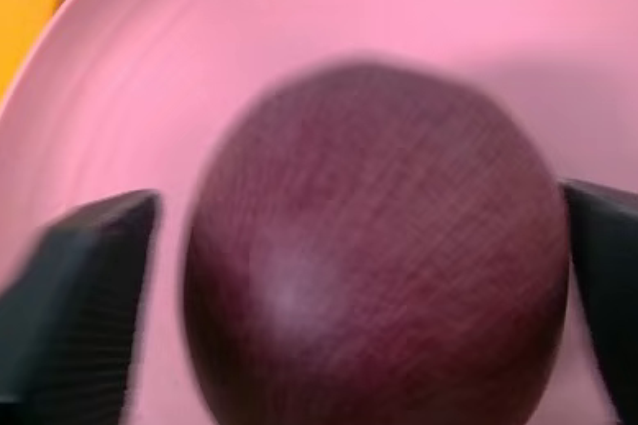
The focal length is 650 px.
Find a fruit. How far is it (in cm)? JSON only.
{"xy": [374, 299], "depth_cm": 7.3}
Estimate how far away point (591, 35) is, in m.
0.133
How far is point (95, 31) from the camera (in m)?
0.181
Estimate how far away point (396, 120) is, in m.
0.084
